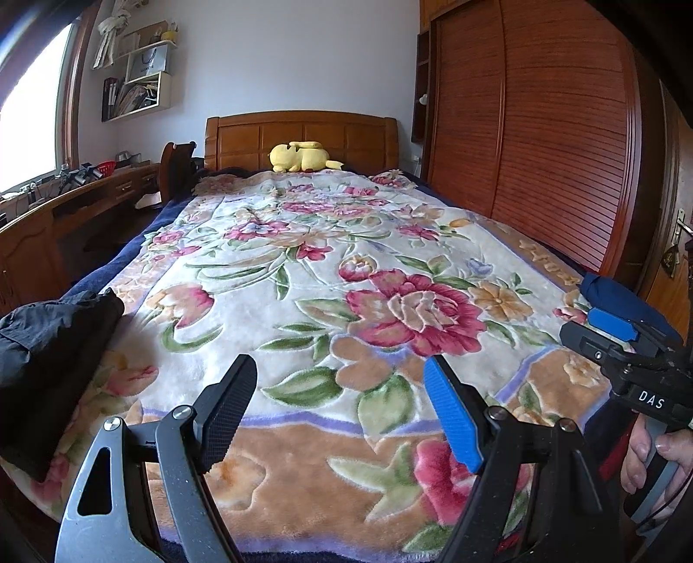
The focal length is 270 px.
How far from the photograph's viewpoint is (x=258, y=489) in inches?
7.06

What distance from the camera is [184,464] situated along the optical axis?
0.050 m

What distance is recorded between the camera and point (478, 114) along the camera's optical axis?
101.8cm

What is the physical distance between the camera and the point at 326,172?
1541mm

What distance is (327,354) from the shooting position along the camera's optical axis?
1.166 ft

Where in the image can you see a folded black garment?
(48, 347)

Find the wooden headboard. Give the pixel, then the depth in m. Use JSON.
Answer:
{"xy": [303, 134], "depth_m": 1.658}

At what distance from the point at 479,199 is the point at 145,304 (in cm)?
140.7

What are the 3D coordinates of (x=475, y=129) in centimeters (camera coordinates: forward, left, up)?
(107.9, -70.5, 84.0)

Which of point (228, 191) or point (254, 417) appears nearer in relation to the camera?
point (254, 417)

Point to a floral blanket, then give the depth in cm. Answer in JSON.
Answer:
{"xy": [347, 269], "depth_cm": 57.9}

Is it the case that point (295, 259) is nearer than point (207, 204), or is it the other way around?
point (295, 259)

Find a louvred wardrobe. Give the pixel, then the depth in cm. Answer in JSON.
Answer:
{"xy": [542, 130], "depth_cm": 67.5}

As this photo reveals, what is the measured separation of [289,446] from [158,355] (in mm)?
243

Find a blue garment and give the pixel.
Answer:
(624, 299)

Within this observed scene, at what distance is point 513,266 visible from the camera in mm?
625

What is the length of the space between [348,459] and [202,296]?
39.2 centimetres

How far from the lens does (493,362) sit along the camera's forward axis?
0.345m

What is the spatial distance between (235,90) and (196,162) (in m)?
0.615

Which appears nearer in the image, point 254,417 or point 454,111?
point 254,417

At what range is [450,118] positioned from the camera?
1269mm

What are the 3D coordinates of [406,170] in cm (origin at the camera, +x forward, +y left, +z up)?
(197.9, -54.3, 97.1)

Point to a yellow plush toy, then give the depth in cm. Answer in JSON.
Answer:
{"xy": [301, 157], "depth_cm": 150.8}
